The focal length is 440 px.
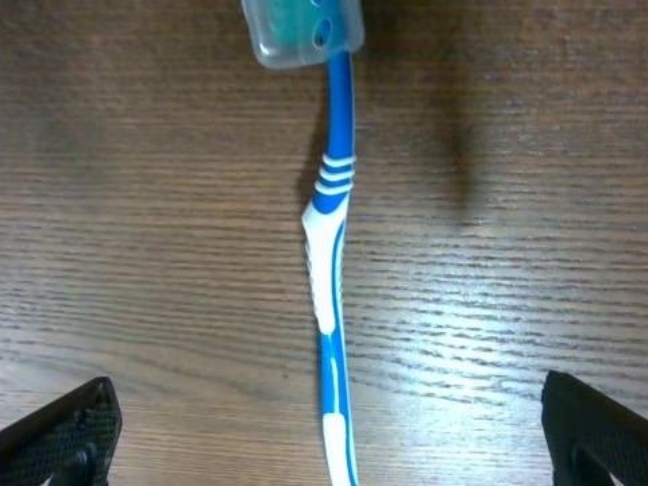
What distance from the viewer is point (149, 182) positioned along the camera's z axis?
0.12 metres

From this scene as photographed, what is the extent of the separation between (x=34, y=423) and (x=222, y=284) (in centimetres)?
6.9

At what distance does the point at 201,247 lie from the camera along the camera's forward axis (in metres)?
0.13

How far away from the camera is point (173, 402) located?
15.8cm

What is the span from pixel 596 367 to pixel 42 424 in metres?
0.15

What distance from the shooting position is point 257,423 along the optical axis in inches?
6.30

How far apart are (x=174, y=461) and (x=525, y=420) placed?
0.13m

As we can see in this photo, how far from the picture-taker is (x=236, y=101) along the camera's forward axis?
0.11m

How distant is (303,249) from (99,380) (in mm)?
63

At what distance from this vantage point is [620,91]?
108 mm

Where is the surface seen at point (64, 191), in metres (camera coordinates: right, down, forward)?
(-0.076, -0.015, 0.127)

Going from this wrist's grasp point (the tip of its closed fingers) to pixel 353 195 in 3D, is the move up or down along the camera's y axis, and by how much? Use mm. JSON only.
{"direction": "up", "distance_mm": 48}

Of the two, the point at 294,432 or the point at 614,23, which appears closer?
the point at 614,23

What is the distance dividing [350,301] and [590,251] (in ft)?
0.23

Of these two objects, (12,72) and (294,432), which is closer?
(12,72)

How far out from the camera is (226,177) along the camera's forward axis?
0.402 ft

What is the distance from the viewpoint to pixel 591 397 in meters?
0.08

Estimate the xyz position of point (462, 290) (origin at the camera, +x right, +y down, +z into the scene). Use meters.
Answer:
(0.042, 0.014, 0.133)

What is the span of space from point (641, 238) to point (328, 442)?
115mm

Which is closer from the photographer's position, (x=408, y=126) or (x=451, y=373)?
(x=408, y=126)

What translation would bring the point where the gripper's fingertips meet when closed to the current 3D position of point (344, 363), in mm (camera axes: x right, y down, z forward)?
(8, 4, 46)

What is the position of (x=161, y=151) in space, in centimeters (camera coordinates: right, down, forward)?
(-4.5, -2.5, 12.0)

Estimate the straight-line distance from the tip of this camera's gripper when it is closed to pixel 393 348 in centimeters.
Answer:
5.4

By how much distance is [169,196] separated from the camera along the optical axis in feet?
0.41

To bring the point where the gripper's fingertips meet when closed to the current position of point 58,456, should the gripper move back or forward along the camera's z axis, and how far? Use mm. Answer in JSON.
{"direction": "back", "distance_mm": 19}
